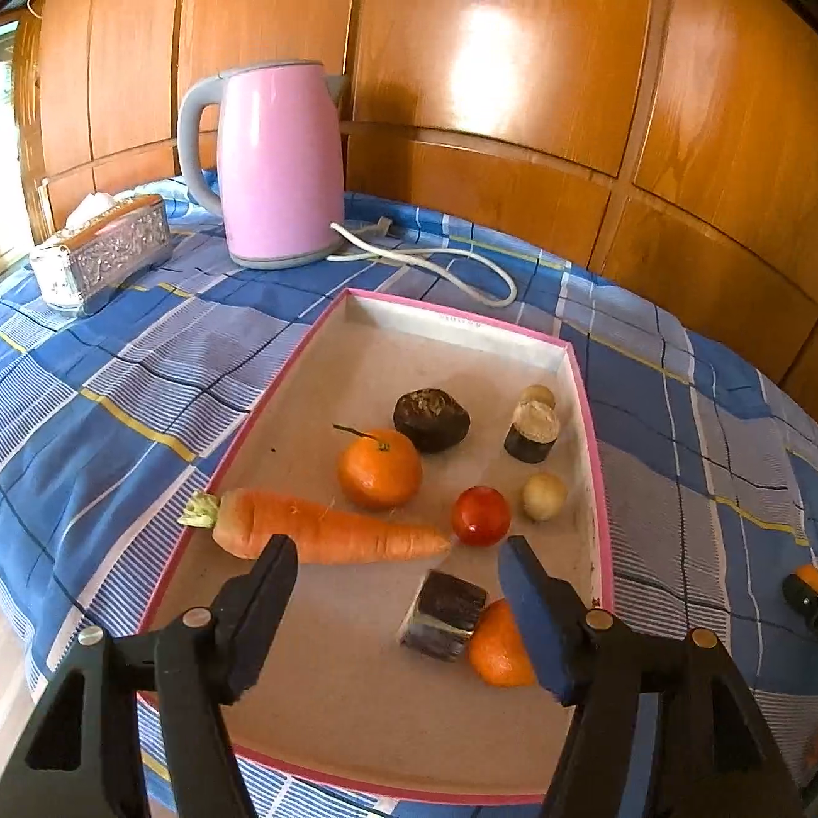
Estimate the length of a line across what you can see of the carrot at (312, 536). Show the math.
Real size ≈ 2.6 cm
Edges: (311, 563), (315, 502)
Apparent size = √((315 − 311)² + (563 − 502)²) = 61 px
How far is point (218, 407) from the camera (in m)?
0.235
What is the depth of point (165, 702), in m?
0.046
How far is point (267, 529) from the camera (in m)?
0.143
